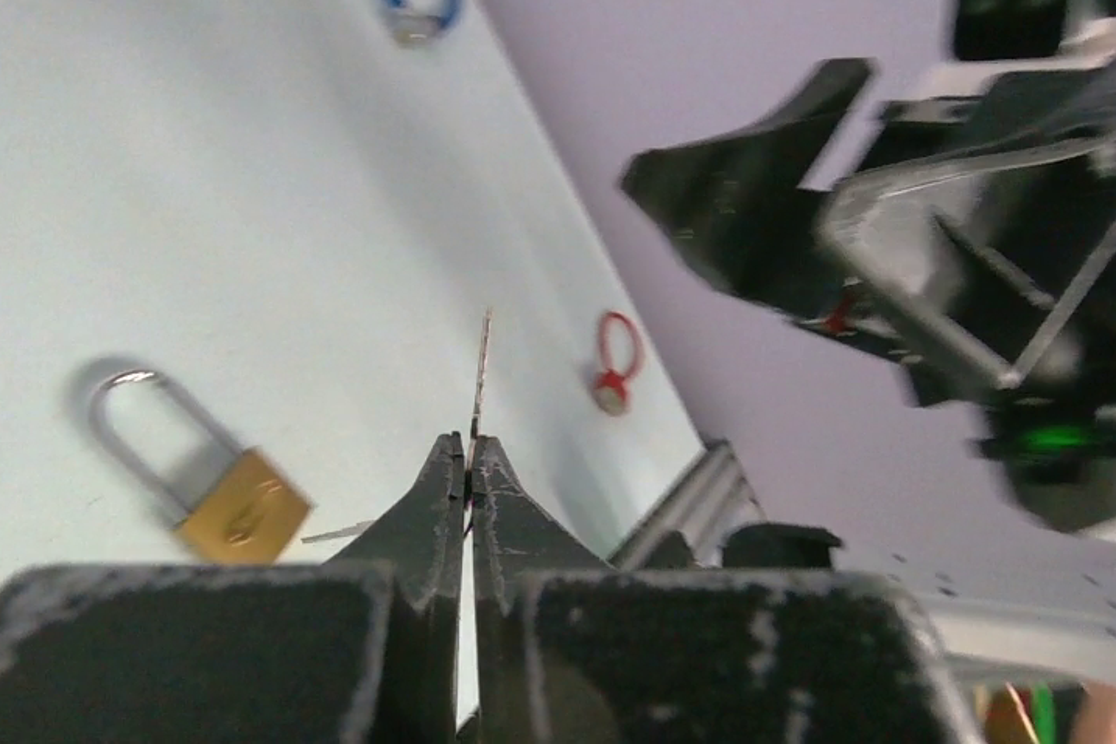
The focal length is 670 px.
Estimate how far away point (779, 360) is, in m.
0.73
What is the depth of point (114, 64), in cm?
37.3
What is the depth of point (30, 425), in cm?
27.7
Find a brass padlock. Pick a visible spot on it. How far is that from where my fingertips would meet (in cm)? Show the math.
Where the fingertips would meet: pixel (472, 457), depth ≈ 14.9 cm
Brass padlock: pixel (252, 511), depth ≈ 31.8 cm
Ahead = object depth − fingertip depth = 31.8 − 14.9 = 16.9 cm
Right of the fingertips ≈ -10.6 cm
Down from the fingertips ≈ 4.8 cm
Straight-line distance = √(ahead² + right² + down²) = √(16.9² + (-10.6)² + 4.8²) = 20.5 cm
